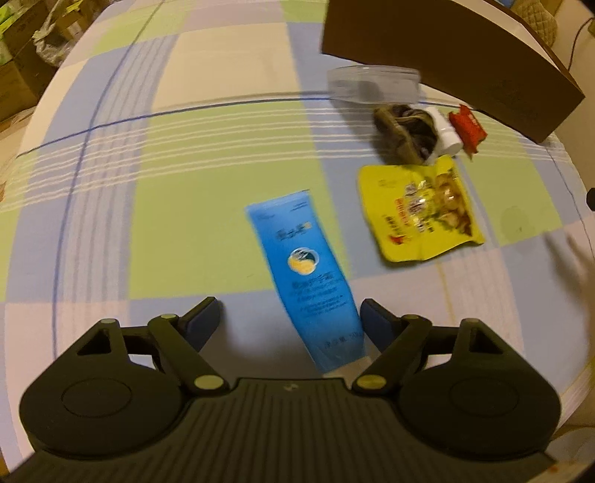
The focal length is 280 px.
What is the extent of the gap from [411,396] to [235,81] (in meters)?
0.286

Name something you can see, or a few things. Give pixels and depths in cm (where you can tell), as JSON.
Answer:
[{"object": "red sweet wrapper", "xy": [469, 126], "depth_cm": 21.9}, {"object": "small white plastic bottle", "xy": [446, 134], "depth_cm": 21.0}, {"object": "clear plastic lidded case", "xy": [372, 87]}, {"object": "soft blue squeeze tube", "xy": [305, 275], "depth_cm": 17.1}, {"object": "crinkled yellow foil snack pouch", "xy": [417, 212], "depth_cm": 18.9}]

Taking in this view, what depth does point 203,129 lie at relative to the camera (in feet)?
0.720

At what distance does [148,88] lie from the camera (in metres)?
0.238

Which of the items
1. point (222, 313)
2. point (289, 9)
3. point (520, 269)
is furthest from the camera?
point (289, 9)

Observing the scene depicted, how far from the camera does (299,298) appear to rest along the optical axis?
0.165m

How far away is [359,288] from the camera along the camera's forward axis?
175 millimetres

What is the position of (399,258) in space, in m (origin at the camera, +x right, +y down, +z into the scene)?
(0.072, 0.015, 0.174)

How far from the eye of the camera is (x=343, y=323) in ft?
0.510

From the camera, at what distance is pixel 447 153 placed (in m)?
0.216

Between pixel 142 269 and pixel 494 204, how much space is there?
0.995 feet

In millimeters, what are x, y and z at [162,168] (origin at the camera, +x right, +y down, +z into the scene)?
(-103, -55, 202)

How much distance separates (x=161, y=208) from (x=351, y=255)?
0.462 feet

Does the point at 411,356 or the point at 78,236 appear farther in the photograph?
the point at 78,236

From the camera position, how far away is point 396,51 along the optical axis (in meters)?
0.241

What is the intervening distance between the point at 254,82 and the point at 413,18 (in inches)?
7.13

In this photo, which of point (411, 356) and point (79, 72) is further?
point (79, 72)

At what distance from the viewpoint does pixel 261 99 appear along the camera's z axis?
237mm
